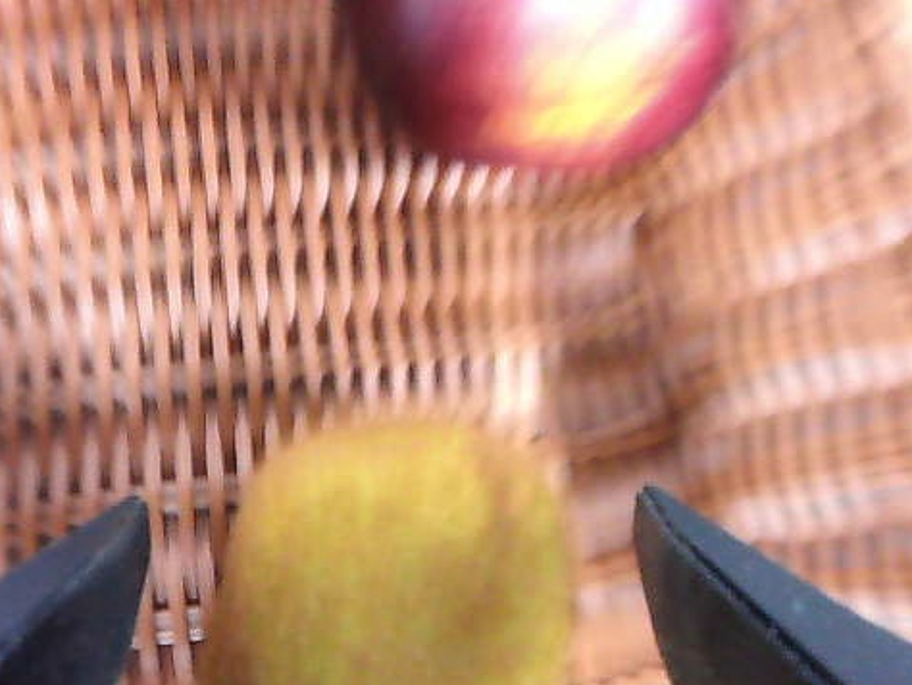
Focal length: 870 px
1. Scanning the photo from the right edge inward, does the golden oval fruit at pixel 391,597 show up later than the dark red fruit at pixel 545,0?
yes
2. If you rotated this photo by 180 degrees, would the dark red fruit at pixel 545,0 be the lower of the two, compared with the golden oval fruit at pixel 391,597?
yes
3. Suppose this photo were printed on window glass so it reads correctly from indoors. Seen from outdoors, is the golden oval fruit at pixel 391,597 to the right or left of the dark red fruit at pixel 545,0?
right
